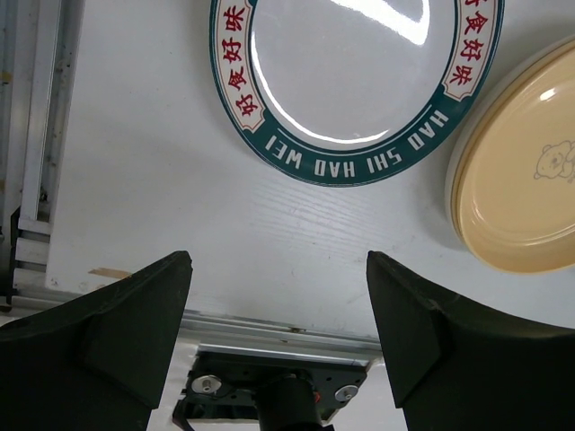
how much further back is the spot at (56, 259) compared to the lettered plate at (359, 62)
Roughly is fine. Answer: The spot at (56, 259) is 3 centimetres farther back.
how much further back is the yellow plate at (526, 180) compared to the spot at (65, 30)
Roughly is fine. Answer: The yellow plate at (526, 180) is 9 centimetres farther back.
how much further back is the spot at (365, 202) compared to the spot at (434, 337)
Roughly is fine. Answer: The spot at (365, 202) is 21 centimetres farther back.
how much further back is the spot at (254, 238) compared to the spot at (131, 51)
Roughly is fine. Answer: The spot at (254, 238) is 9 centimetres farther back.
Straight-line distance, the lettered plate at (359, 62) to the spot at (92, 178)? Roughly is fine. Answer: The distance is about 19 centimetres.
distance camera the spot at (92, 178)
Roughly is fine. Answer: I'd say 23 centimetres.
